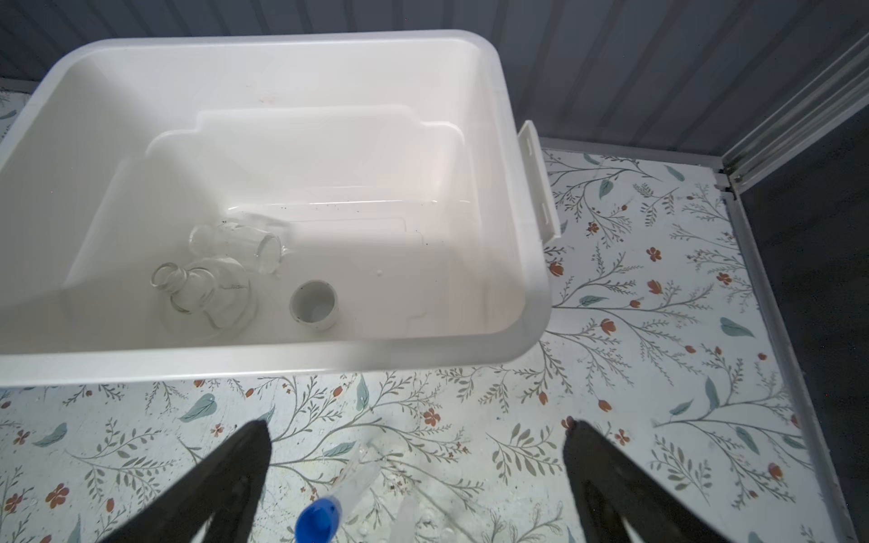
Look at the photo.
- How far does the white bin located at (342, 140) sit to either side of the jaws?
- 3 inches to the left
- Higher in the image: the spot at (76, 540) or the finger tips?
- the finger tips
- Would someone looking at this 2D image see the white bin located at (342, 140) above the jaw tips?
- yes
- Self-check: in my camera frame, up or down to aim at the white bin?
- up
